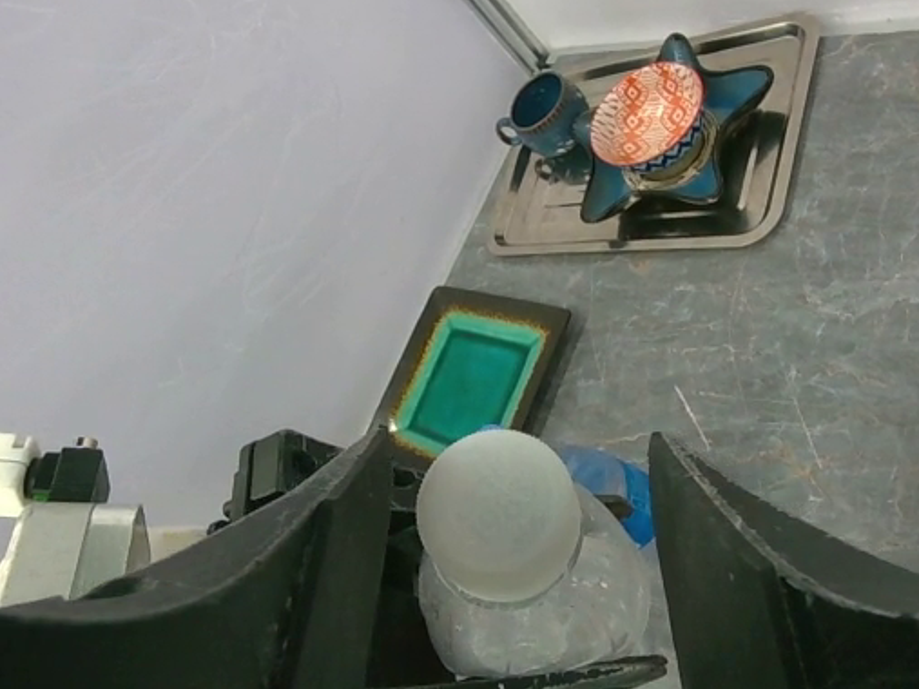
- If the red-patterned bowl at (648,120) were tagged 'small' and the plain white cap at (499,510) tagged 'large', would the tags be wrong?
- yes
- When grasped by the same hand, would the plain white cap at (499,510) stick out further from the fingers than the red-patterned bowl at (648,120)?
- no
